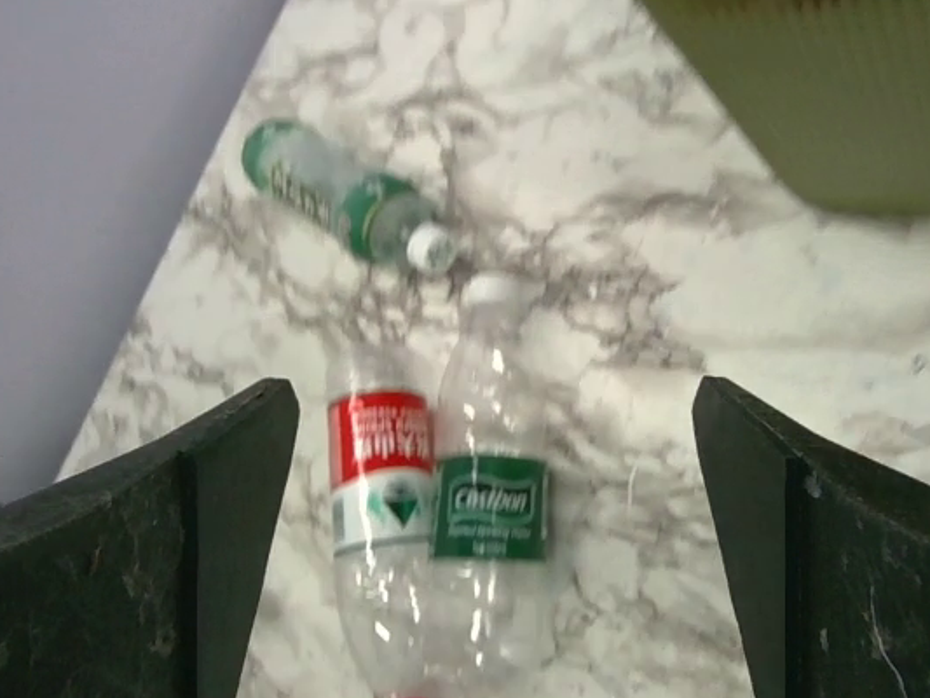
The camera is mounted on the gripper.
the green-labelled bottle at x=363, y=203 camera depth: 50.6 cm.
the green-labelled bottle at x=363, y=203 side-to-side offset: Left: 9.8 cm.
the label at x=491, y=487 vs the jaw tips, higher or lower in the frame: Lower.
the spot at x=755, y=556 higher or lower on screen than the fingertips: Lower.
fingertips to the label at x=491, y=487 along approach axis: 9.6 cm.
